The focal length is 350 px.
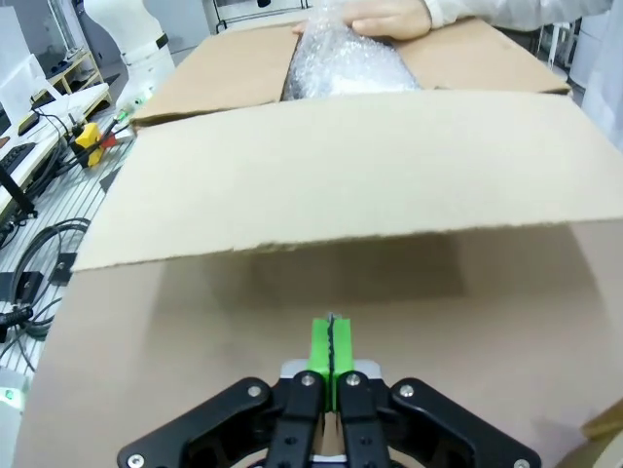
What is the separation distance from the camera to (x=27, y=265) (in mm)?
514

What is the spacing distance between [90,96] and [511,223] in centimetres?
117.8

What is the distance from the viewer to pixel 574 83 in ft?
7.103

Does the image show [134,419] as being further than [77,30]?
No

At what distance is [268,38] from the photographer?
348mm

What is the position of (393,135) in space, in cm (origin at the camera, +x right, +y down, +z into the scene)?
(4.5, -5.9, 18.2)

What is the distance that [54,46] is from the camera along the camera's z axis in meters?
2.275

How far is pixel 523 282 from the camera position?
22.6 cm

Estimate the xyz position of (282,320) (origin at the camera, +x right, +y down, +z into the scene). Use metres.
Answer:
(-0.020, 0.054, 0.236)

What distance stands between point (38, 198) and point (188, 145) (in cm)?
76.1

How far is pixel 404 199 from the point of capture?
150mm

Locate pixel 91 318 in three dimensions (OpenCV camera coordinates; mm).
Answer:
(-192, 66, 255)

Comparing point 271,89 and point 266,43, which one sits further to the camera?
point 266,43

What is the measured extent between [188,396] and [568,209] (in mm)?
246

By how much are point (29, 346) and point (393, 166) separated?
57.6 cm

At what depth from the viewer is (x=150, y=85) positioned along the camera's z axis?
68.5 centimetres

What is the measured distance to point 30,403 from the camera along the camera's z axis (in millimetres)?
202

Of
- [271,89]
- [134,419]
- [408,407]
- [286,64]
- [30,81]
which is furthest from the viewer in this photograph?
[30,81]

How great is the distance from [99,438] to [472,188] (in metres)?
0.281

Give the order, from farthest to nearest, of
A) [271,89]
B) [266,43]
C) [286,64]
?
[266,43], [286,64], [271,89]

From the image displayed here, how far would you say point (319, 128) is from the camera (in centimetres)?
19.6

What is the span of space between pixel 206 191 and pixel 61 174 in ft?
2.387

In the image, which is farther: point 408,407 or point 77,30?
point 77,30
